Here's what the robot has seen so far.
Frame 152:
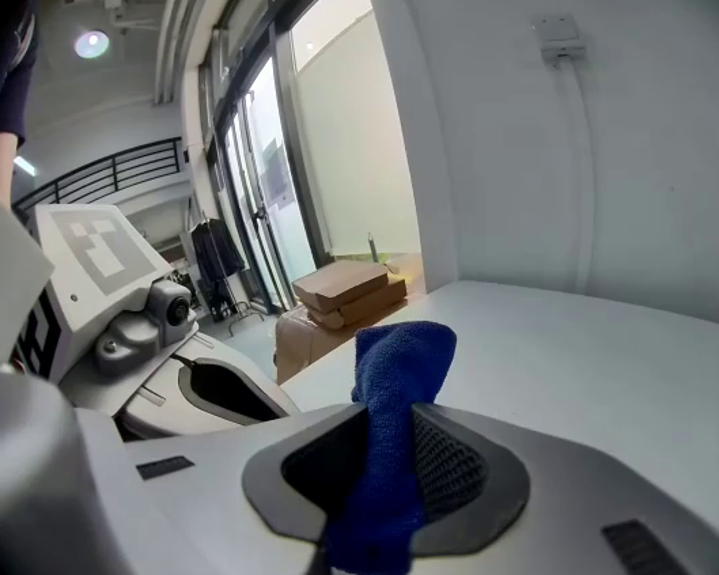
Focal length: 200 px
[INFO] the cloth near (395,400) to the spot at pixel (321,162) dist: 135.9 cm
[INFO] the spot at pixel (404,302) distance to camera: 52.7 cm
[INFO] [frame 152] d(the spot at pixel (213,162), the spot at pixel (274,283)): 243.3 cm
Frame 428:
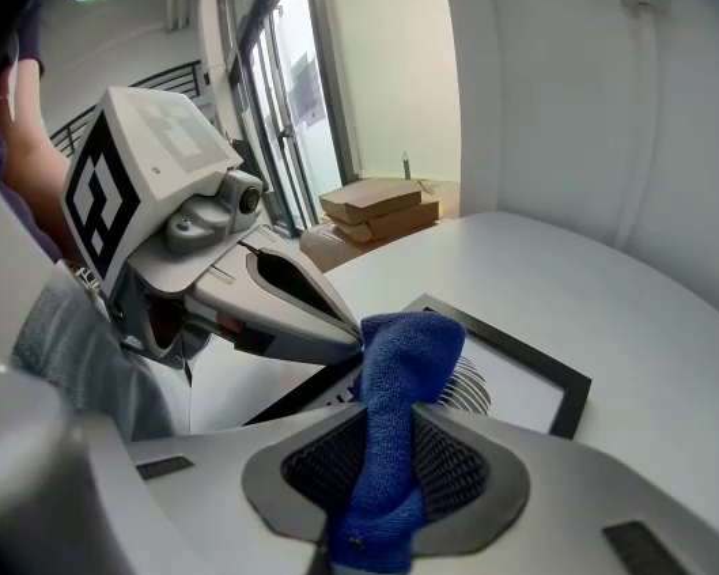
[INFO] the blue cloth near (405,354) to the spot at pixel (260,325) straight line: 7.7 cm
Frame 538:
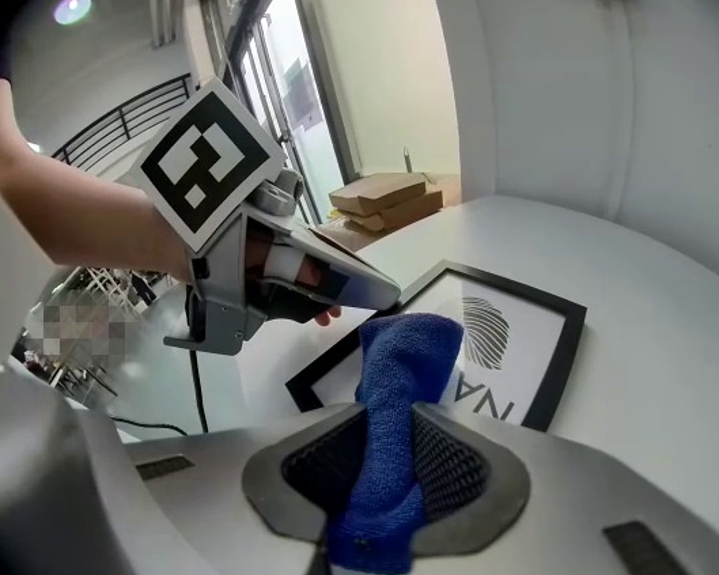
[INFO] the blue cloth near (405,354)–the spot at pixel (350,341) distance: 7.2 cm
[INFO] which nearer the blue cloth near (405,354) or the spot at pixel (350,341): The blue cloth near (405,354)
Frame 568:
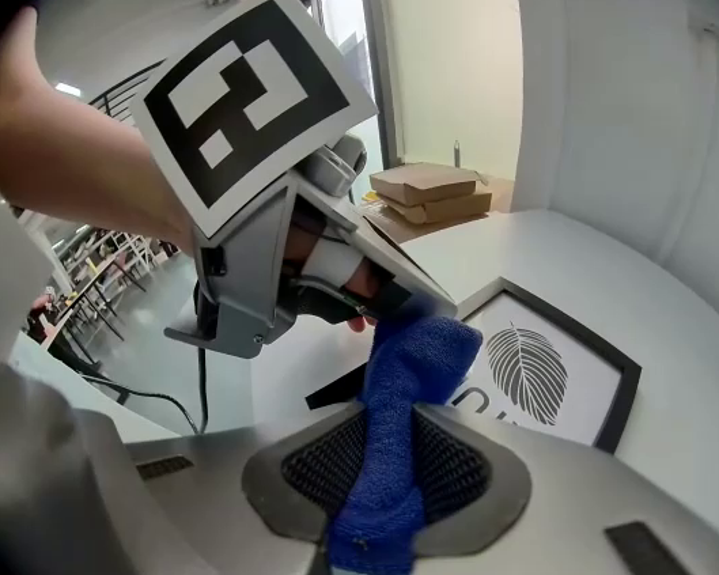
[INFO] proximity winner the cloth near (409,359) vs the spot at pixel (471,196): The cloth near (409,359)
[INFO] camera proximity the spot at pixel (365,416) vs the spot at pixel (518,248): The spot at pixel (365,416)
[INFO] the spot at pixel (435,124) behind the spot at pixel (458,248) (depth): 59.2 cm
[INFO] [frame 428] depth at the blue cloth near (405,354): 10.5 cm
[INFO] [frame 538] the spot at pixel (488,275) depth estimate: 18.2 cm
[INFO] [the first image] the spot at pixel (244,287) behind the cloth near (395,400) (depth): 308.2 cm
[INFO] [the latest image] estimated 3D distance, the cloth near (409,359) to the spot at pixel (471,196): 47.6 cm
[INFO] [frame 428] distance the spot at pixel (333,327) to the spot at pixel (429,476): 9.5 cm
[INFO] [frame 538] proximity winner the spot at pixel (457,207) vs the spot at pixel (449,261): The spot at pixel (449,261)
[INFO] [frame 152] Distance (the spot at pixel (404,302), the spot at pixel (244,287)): 331.3 cm
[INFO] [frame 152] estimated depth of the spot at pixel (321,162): 115.4 cm
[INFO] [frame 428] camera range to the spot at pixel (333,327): 12.8 cm
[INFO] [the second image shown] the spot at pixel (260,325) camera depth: 9.8 cm
